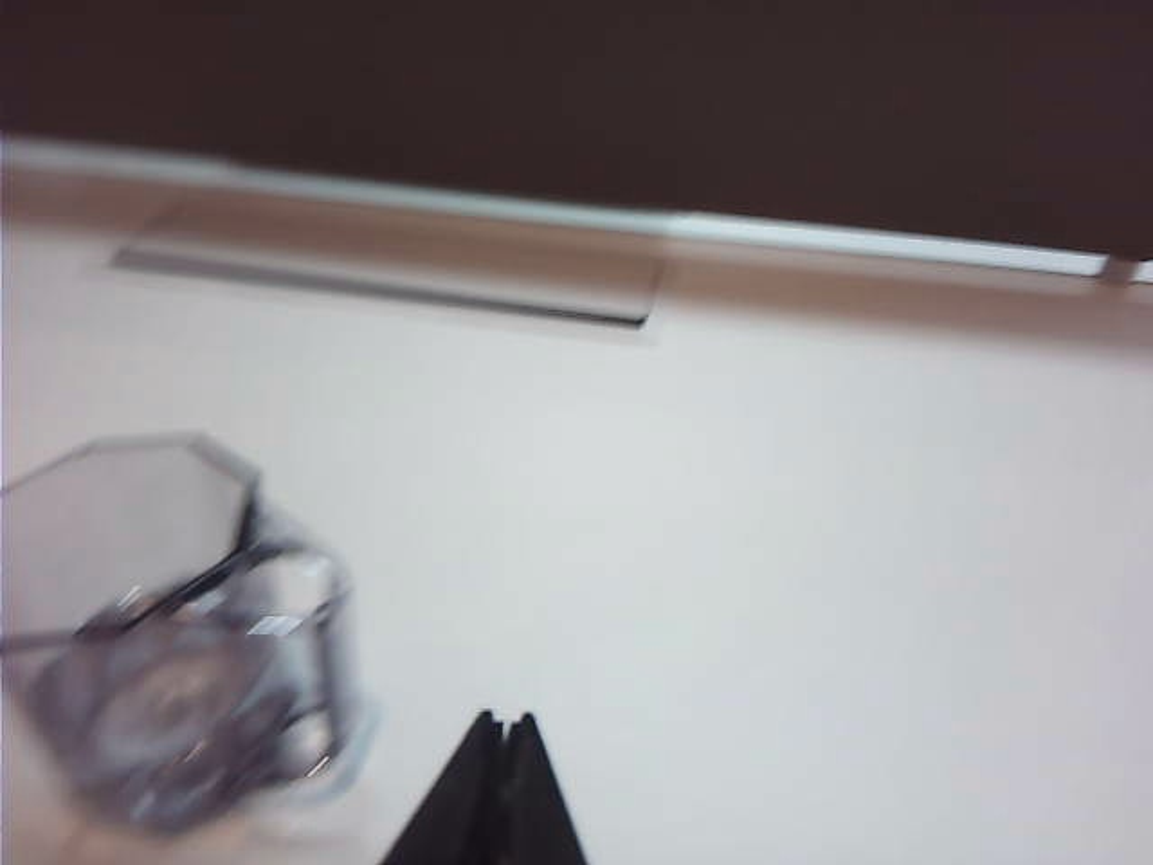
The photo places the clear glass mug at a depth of 218 mm.
